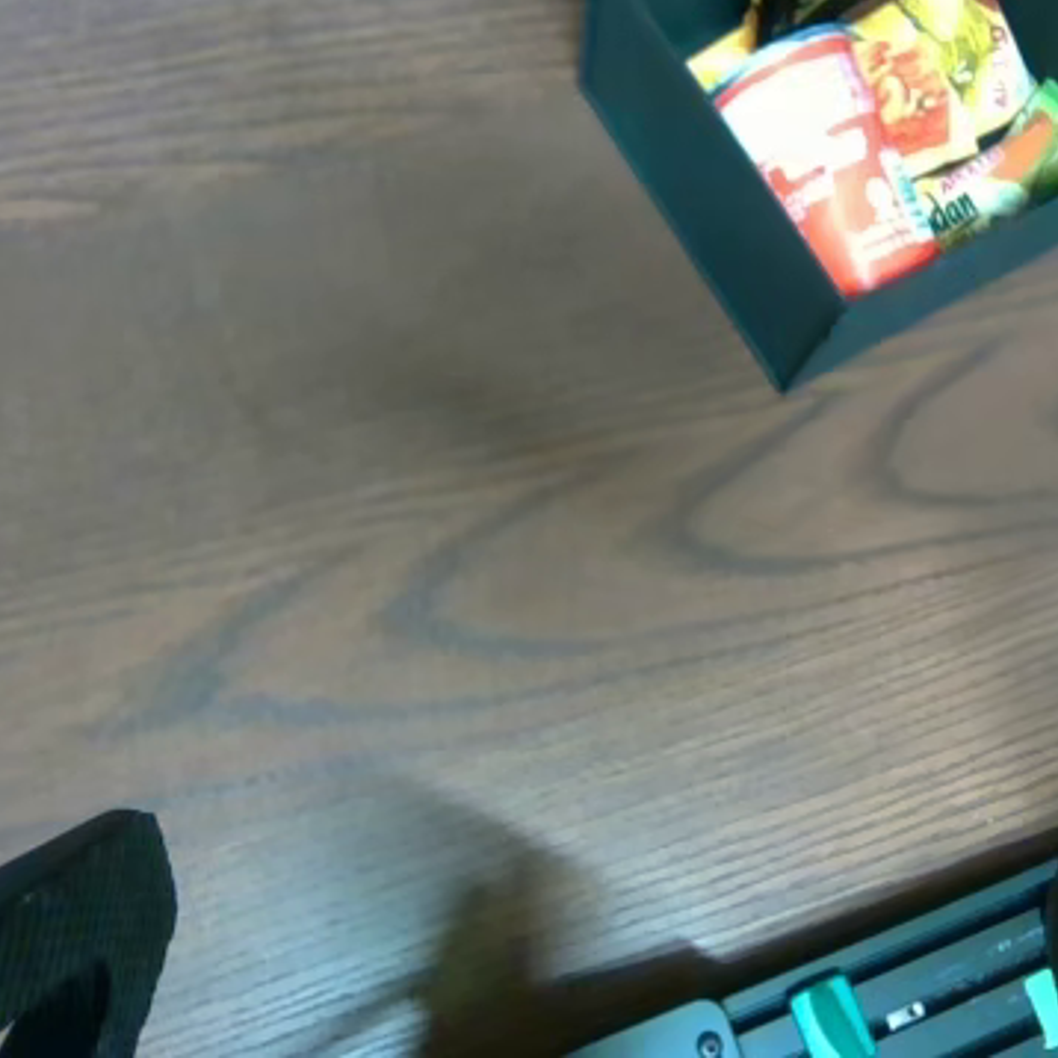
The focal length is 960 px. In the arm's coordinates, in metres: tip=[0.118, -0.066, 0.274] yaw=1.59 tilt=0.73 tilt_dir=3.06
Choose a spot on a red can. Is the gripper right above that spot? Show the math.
Red can: at (796, 107)
Spot straight below the gripper: (529, 806)
Offset right in the image ~ 0.100 m
Offset up in the image ~ 0.281 m
Image right, in the arm's axes = (cos(yaw), sin(yaw)) = (cos(1.59), sin(1.59)) = (-0.019, 1.000)
Image up, in the arm's axes = (-sin(yaw), cos(yaw)) = (-1.000, -0.019)
Move = offset right * image right + offset up * image up = 0.100 * (-0.019, 1.000) + 0.281 * (-1.000, -0.019) = (-0.283, 0.095) m
New position = tip + move = (0.118, -0.066) + (-0.283, 0.095) = (-0.165, 0.029) m
Distance to move = sqrt((-0.283)**2 + 0.095**2) = 0.299 m
Lined up (within 0.02 m)? 0.299 >= 0.02, so no
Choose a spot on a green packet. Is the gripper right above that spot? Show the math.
Green packet: at (1053, 152)
Spot straight below the gripper: (529, 806)
Offset right in the image ~ 0.226 m
Offset up in the image ~ 0.286 m
Image right, in the arm's axes = (cos(yaw), sin(yaw)) = (cos(1.59), sin(1.59)) = (-0.019, 1.000)
Image up, in the arm's axes = (-sin(yaw), cos(yaw)) = (-1.000, -0.019)
Move = offset right * image right + offset up * image up = 0.226 * (-0.019, 1.000) + 0.286 * (-1.000, -0.019) = (-0.290, 0.221) m
New position = tip + move = (0.118, -0.066) + (-0.290, 0.221) = (-0.172, 0.155) m
Distance to move = sqrt((-0.290)**2 + 0.221**2) = 0.365 m
Lined up (within 0.02 m)? 0.365 >= 0.02, so no
